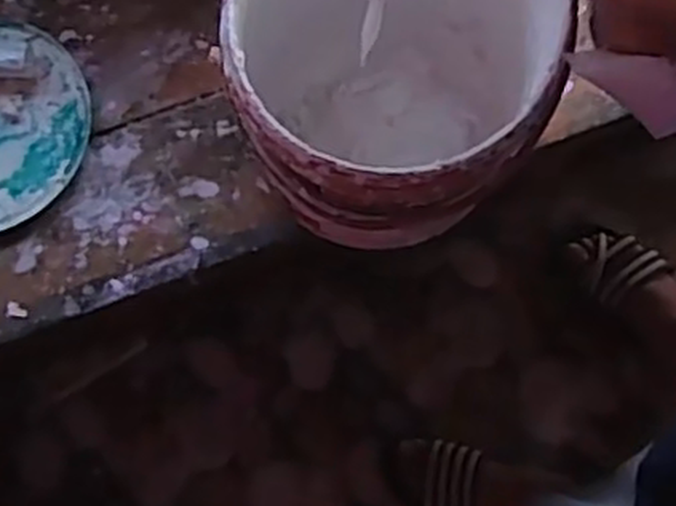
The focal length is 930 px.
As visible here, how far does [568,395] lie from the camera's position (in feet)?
4.335

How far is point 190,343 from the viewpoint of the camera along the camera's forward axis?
1.330 m

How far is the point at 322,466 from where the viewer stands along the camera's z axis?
52.08 inches

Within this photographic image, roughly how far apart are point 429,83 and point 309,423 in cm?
77.9

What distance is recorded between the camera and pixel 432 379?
1.335 m

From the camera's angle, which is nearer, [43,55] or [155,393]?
[43,55]

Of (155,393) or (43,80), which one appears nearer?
(43,80)

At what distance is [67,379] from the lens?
130.1 cm

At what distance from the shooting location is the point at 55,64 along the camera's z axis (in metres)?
0.656

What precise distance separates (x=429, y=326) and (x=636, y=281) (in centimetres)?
29.7

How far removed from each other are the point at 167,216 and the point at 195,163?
0.139 feet

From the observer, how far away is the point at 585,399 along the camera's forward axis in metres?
1.315

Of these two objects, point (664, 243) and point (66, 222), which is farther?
point (664, 243)

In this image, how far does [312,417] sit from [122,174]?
2.465 feet

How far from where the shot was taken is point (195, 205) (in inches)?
25.29

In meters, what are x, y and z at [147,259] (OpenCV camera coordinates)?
(-0.130, 0.004, 0.633)

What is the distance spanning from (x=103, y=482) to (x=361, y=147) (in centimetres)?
82.3

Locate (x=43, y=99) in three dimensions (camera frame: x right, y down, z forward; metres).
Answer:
(-0.210, -0.109, 0.648)

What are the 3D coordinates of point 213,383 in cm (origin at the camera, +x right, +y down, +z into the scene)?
(-17.8, 18.6, 133.1)

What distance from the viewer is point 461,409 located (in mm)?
1332

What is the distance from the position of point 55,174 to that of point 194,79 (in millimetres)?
120
